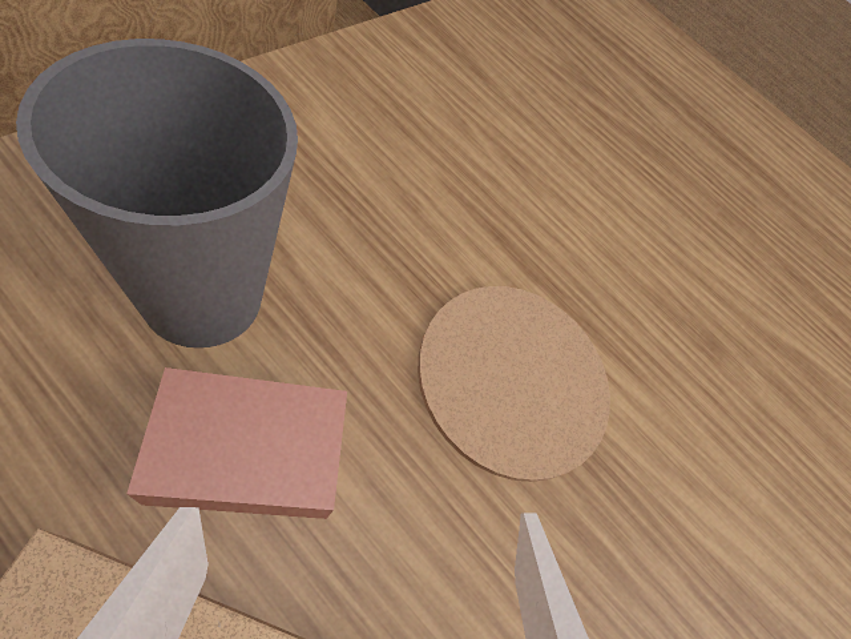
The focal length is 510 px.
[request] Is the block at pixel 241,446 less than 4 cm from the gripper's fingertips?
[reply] no
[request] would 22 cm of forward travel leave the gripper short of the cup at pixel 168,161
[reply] no
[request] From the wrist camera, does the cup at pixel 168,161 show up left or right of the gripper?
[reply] Pretty sure it's left.
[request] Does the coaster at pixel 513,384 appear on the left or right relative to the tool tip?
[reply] Right, that's it.
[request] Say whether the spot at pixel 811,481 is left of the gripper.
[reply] no
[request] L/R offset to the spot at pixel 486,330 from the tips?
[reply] 1.7 in to the right, approximately.
